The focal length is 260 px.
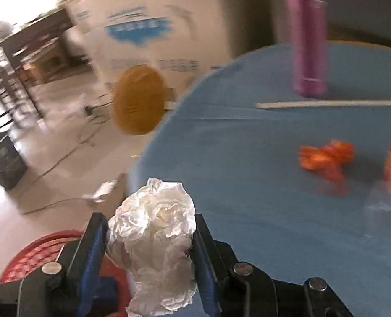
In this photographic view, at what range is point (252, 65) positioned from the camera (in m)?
0.553

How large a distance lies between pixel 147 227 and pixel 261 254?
0.190 meters

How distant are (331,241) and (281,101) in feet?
0.867

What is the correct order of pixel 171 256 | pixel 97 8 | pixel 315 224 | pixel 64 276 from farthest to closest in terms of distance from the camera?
pixel 97 8 → pixel 315 224 → pixel 171 256 → pixel 64 276

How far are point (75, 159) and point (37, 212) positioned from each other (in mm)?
401

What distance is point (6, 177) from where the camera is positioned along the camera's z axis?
50.47 inches

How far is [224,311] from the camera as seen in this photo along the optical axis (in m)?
0.068

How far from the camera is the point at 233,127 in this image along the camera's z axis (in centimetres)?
40.3

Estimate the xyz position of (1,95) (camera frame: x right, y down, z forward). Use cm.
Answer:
(-178.7, -60.0, 185.8)

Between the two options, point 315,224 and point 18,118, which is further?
point 18,118

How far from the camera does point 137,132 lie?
120.5 cm

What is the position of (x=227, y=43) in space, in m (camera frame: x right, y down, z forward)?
(0.148, -0.479, 1.003)

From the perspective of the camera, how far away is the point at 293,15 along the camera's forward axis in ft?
1.151

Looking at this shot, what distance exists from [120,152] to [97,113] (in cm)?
58.0

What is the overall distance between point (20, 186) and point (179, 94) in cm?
113.5

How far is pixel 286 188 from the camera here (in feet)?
0.990

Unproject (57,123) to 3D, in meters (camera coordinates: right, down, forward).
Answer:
(-1.077, -0.277, 1.807)

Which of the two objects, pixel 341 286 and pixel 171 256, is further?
pixel 341 286

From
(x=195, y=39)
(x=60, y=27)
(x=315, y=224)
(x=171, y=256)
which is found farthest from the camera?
(x=60, y=27)

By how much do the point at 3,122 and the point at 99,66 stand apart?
1.364m

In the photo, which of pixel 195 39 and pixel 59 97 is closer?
pixel 195 39

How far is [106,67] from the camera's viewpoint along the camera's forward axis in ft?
5.057

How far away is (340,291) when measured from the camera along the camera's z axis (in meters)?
0.199
